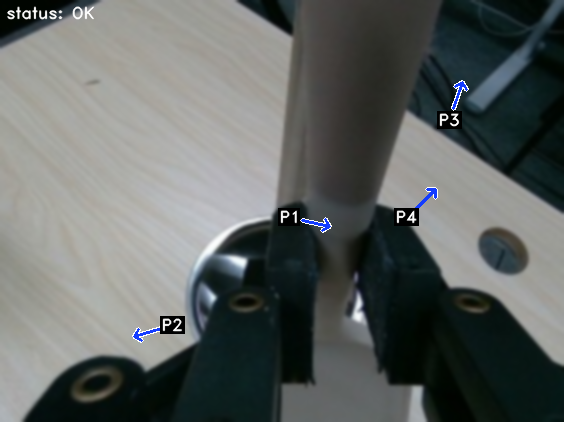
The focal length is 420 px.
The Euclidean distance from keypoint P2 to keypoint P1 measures 0.30 meters.
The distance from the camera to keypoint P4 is 0.43 meters.
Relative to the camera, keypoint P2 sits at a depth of 0.34 meters.
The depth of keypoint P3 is 1.52 meters.
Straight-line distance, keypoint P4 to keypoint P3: 1.29 meters.
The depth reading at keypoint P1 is 0.09 meters.
